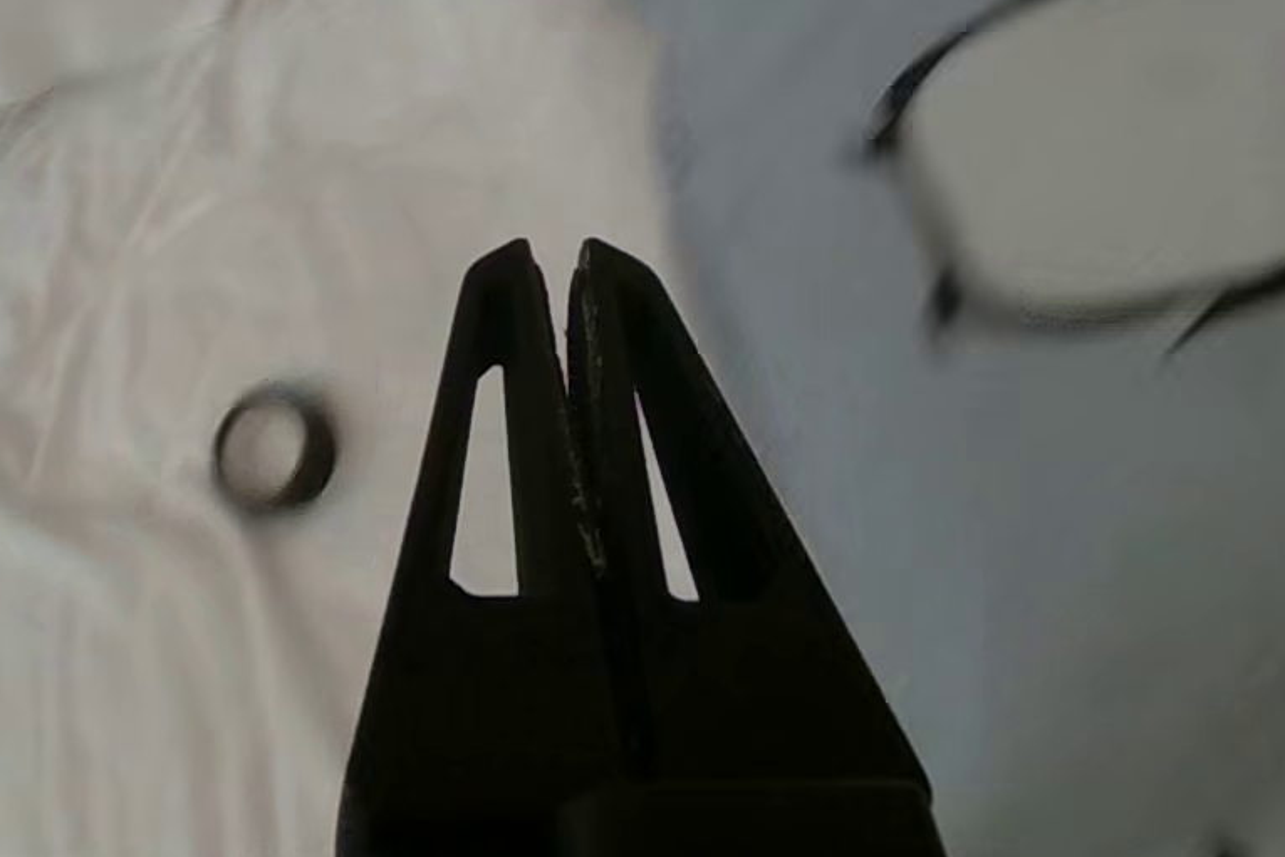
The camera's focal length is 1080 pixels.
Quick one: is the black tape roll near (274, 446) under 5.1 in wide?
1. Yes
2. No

1.

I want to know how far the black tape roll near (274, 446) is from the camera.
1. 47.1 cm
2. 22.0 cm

1.

